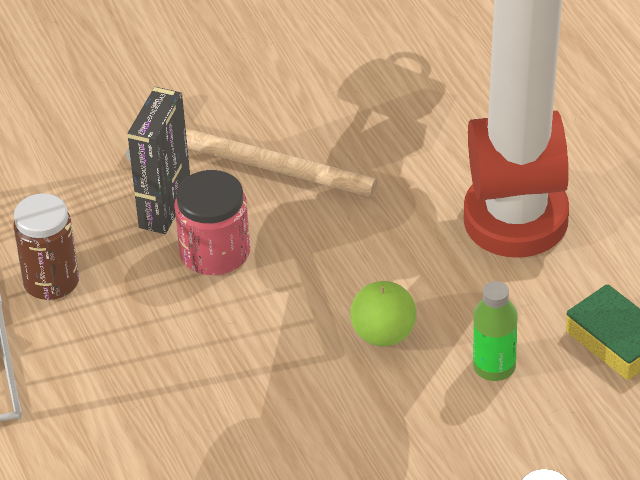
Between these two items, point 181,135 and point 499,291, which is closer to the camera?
point 499,291

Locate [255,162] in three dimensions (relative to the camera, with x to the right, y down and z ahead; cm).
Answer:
(-8.2, -9.9, 341.4)

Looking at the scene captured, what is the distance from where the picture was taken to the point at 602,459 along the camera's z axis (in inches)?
121.15

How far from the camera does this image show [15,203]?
11.155ft

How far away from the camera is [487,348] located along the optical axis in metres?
3.126

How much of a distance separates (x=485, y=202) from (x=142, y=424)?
20.65 inches

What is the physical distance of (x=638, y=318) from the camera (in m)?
3.177

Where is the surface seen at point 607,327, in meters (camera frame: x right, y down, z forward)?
(0.341, 0.104, 3.169)

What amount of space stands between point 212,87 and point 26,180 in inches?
11.32

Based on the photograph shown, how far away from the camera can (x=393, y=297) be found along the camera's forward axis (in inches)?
124.70

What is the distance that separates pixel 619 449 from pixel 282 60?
78.9cm

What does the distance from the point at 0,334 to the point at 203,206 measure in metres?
0.289

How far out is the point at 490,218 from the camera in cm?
330.3

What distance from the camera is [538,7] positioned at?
2.983 m

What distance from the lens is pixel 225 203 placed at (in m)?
3.236

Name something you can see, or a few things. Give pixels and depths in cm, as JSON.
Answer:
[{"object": "jar", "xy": [45, 246], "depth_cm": 320.6}, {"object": "box", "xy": [158, 158], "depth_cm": 325.9}]

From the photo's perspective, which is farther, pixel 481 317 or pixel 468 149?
pixel 468 149

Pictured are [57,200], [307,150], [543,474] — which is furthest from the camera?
[307,150]
